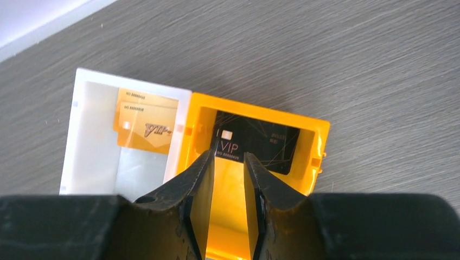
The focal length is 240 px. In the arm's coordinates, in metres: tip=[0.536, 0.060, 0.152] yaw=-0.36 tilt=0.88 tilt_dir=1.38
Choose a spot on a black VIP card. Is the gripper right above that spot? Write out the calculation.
Black VIP card: pixel (255, 142)
Spot straight below the gripper: (249, 144)
Offset right in the picture ≈ 0.007 m
Offset up in the picture ≈ 0.002 m
Picture right, in the arm's axes = (cos(yaw), sin(yaw)) = (cos(-0.36), sin(-0.36)) = (0.936, -0.352)
Picture up, in the arm's axes = (-sin(yaw), cos(yaw)) = (0.352, 0.936)
Move = offset right · picture right + offset up · picture up = 0.007 · (0.936, -0.352) + 0.002 · (0.352, 0.936) = (0.007, -0.001) m
New position = tip + move = (0.536, 0.060) + (0.007, -0.001) = (0.543, 0.059) m
Distance to move = √(0.007² + (-0.001)²) = 0.007 m
Lined up (within 0.02 m)? 0.007 < 0.02, so yes
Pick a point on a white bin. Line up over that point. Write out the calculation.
White bin: pixel (87, 146)
Spot straight below the gripper: (249, 144)
Offset right in the picture ≈ -0.171 m
Offset up in the picture ≈ -0.003 m
Picture right, in the arm's axes = (cos(yaw), sin(yaw)) = (cos(-0.36), sin(-0.36)) = (0.936, -0.352)
Picture up, in the arm's axes = (-sin(yaw), cos(yaw)) = (0.352, 0.936)
Move = offset right · picture right + offset up · picture up = -0.171 · (0.936, -0.352) + (-0.003) · (0.352, 0.936) = (-0.161, 0.057) m
New position = tip + move = (0.536, 0.060) + (-0.161, 0.057) = (0.375, 0.117) m
Distance to move = √((-0.161)² + 0.057²) = 0.171 m
Lined up before the move (within 0.02 m)? 0.171 ≥ 0.02, so no
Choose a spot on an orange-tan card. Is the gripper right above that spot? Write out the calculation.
Orange-tan card: pixel (146, 127)
Spot straight below the gripper: (249, 144)
Offset right in the picture ≈ -0.119 m
Offset up in the picture ≈ 0.017 m
Picture right, in the arm's axes = (cos(yaw), sin(yaw)) = (cos(-0.36), sin(-0.36)) = (0.936, -0.352)
Picture up, in the arm's axes = (-sin(yaw), cos(yaw)) = (0.352, 0.936)
Move = offset right · picture right + offset up · picture up = -0.119 · (0.936, -0.352) + 0.017 · (0.352, 0.936) = (-0.105, 0.058) m
New position = tip + move = (0.536, 0.060) + (-0.105, 0.058) = (0.431, 0.118) m
Distance to move = √((-0.105)² + 0.058²) = 0.120 m
Lined up (within 0.02 m)? 0.120 ≥ 0.02, so no
